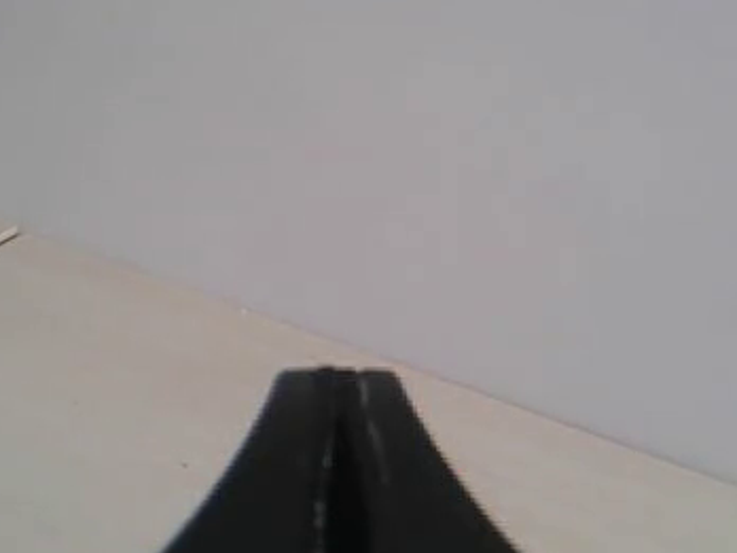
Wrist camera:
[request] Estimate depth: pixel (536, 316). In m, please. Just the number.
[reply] 0.684
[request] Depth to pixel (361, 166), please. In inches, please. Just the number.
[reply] 26.2
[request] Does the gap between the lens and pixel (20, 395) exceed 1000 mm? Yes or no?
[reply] No
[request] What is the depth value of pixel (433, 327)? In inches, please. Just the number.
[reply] 27.8
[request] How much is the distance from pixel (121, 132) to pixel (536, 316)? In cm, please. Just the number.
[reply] 30.2
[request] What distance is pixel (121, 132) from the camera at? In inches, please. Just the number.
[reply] 27.4
